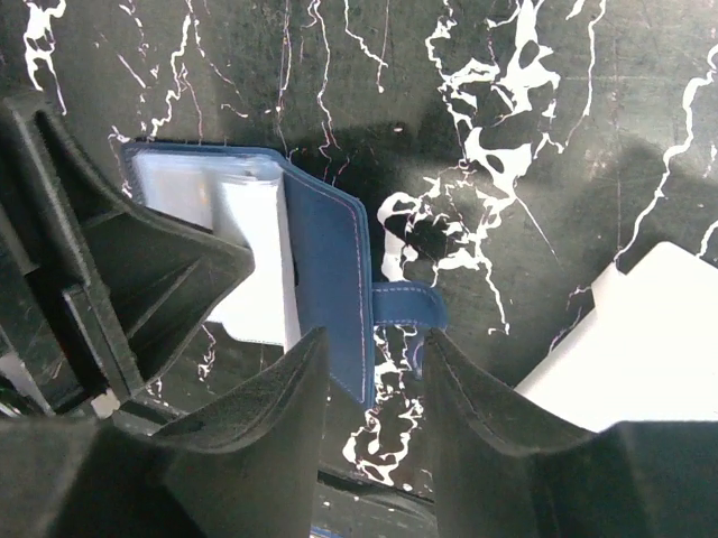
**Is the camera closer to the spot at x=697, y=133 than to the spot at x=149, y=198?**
yes

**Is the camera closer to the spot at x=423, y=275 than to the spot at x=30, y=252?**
no

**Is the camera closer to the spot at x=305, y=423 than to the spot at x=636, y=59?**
yes

